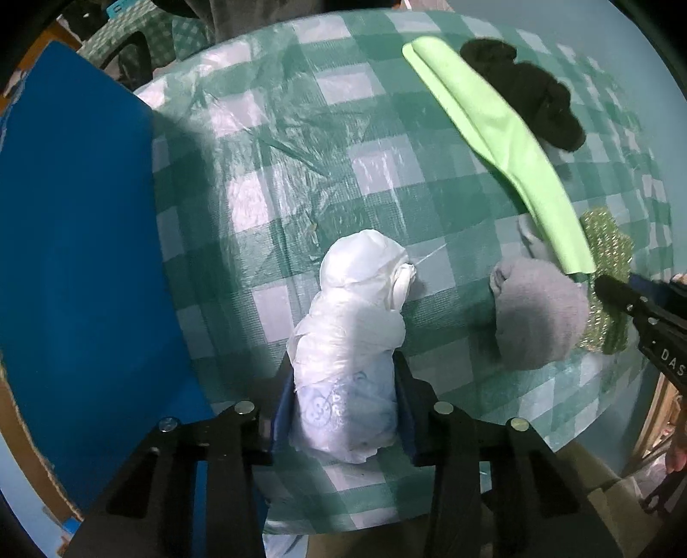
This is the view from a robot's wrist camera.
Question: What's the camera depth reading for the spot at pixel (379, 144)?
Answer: 0.124 metres.

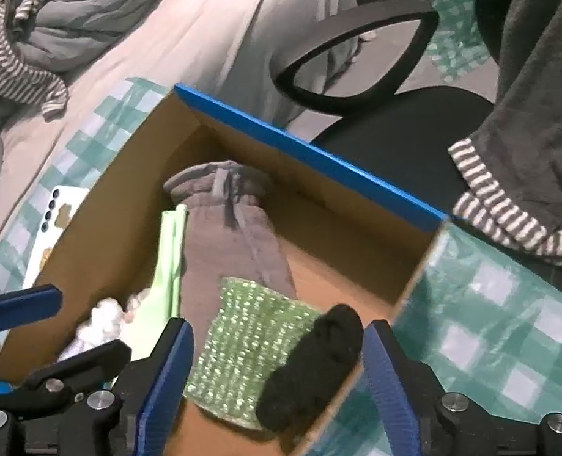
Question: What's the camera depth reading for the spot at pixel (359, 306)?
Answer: 0.294 metres.

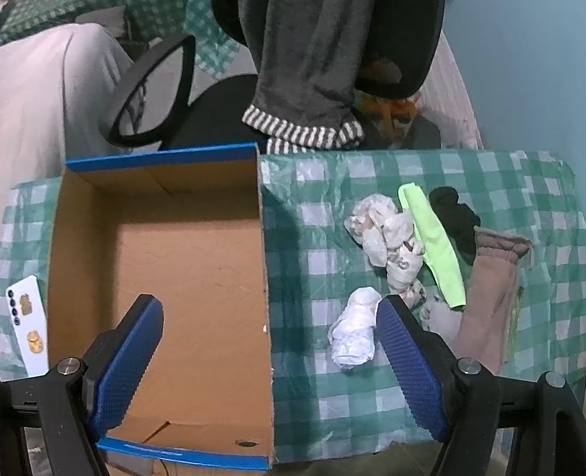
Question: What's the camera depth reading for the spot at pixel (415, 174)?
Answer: 0.425 metres.

